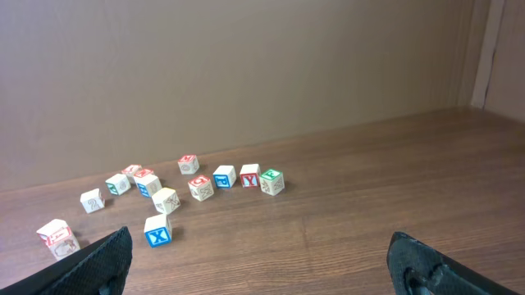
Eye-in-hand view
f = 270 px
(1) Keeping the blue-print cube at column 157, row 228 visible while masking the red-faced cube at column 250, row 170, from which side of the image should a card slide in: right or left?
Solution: right
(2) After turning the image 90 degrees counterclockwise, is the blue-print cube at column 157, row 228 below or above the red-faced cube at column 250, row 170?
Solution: below
